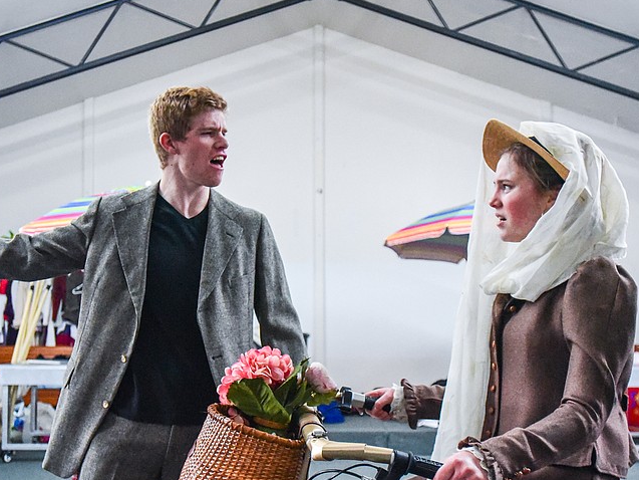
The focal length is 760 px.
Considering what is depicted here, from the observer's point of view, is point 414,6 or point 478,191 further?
point 414,6

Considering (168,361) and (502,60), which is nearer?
(168,361)

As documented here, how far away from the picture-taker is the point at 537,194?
1747 mm

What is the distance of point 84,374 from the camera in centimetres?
188

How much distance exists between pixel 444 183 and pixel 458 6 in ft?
6.71

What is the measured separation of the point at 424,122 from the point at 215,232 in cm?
733

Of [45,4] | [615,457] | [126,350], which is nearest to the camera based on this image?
[615,457]

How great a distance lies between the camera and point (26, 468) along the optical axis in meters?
5.76

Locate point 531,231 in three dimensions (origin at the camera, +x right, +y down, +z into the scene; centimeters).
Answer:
(47, -2, 170)

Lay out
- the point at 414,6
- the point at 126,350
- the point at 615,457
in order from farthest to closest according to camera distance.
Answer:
1. the point at 414,6
2. the point at 126,350
3. the point at 615,457

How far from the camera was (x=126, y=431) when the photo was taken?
1849 mm

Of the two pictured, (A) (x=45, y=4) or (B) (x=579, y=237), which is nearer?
(B) (x=579, y=237)

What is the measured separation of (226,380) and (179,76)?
8.29 meters

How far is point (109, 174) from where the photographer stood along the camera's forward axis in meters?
8.83

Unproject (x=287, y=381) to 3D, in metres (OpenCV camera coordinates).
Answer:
(-0.06, 0.26, 1.41)

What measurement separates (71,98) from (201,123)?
730 cm

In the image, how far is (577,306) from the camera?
154cm

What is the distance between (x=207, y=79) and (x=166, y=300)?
24.7 ft

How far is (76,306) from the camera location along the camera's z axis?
7.46 metres

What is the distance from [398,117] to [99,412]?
24.9ft

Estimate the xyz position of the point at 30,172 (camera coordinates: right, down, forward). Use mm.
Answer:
(-3291, -764, 8692)

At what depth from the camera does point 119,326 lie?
6.25 ft

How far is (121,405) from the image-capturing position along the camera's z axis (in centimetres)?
188
